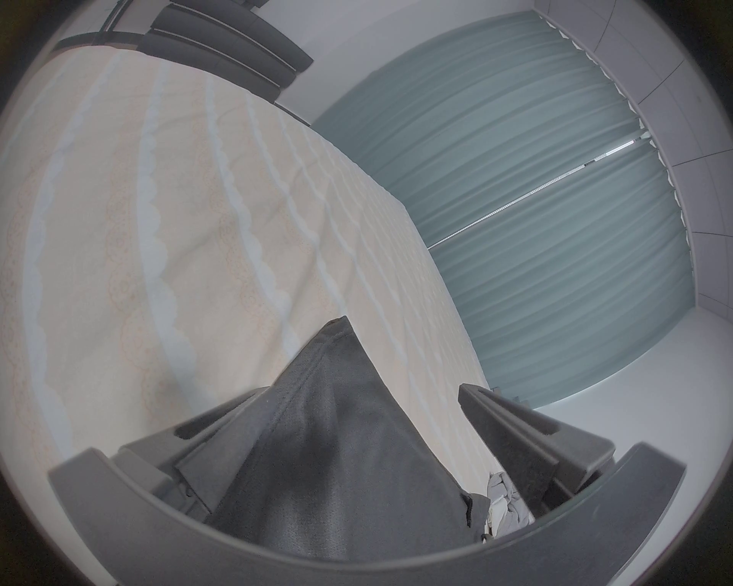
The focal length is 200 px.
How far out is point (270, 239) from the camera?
0.160 metres

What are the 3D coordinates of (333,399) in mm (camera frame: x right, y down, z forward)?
(-26, 84, 144)

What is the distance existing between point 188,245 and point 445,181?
5.054ft

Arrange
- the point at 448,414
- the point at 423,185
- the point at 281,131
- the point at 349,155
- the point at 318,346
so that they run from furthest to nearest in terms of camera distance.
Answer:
the point at 349,155
the point at 423,185
the point at 448,414
the point at 281,131
the point at 318,346

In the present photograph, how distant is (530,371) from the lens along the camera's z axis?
1.249m

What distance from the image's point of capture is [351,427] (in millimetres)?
143

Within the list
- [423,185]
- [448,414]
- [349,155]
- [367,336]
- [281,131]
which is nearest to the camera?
[367,336]

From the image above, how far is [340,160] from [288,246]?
422 millimetres

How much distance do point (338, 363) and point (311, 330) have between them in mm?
37

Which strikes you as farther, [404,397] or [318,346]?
[404,397]

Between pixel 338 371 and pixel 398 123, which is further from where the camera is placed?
pixel 398 123

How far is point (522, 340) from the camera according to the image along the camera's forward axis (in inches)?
48.59

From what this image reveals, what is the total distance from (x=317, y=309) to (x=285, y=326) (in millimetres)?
40

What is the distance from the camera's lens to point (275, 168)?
0.208m

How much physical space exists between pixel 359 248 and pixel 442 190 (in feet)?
4.261

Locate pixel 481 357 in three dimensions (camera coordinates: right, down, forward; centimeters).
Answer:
(92.0, 51.3, 139.1)

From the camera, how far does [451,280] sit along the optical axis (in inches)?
54.52

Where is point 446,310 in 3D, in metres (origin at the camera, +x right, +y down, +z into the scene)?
(0.323, 0.069, 0.753)

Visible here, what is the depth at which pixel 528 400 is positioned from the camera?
4.278ft

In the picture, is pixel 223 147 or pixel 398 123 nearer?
pixel 223 147

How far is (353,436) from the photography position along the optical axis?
0.140 metres

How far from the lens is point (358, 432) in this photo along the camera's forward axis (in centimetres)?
14.5

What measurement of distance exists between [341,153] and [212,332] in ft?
2.008
